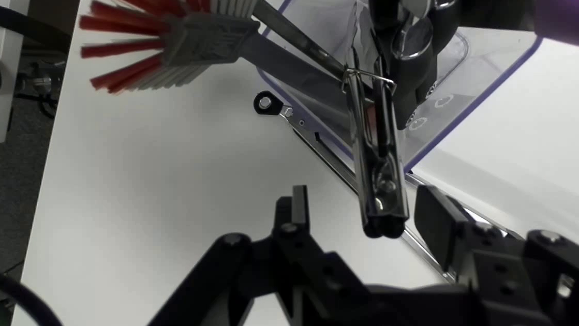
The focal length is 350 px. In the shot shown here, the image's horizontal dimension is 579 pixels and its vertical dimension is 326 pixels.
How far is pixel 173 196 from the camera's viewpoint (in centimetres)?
44.0

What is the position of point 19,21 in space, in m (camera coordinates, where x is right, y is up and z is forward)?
(-0.318, 0.167, 0.427)

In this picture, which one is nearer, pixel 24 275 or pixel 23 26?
pixel 23 26

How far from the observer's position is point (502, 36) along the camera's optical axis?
0.957 ft

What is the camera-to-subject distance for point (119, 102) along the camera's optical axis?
1.419 ft

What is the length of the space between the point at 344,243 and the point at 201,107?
0.719 ft

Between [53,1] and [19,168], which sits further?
[19,168]

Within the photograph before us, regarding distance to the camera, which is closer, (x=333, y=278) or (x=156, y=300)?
(x=333, y=278)

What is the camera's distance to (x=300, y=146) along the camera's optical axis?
374 millimetres

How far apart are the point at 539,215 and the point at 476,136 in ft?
0.302

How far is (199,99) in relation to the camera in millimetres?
398

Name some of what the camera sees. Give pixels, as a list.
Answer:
- red-bristled brush (203, 38)

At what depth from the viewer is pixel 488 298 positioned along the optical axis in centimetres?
8.1

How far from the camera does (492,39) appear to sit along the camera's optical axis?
29.5 centimetres

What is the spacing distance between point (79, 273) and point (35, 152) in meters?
1.236

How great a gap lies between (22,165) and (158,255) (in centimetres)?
143.6

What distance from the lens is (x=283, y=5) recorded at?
13.60 inches

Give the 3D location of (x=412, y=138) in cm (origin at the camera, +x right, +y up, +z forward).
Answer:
(11.7, 2.3, 33.4)
